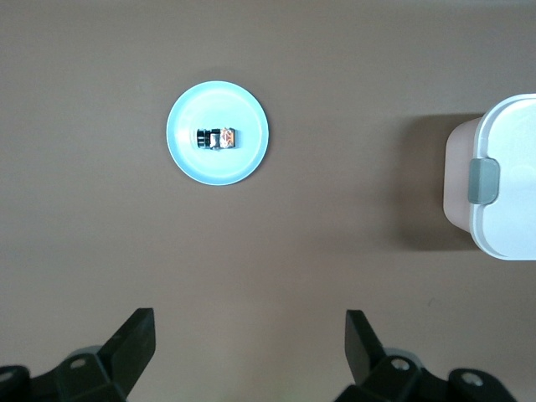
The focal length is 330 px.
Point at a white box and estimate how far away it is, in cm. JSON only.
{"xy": [506, 180], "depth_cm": 46.3}
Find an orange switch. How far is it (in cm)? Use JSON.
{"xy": [218, 136], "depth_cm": 58.2}
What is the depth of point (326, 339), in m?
0.657
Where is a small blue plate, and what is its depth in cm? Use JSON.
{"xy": [244, 158], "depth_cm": 60.6}
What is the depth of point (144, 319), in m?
0.138
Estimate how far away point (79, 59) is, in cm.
58.8
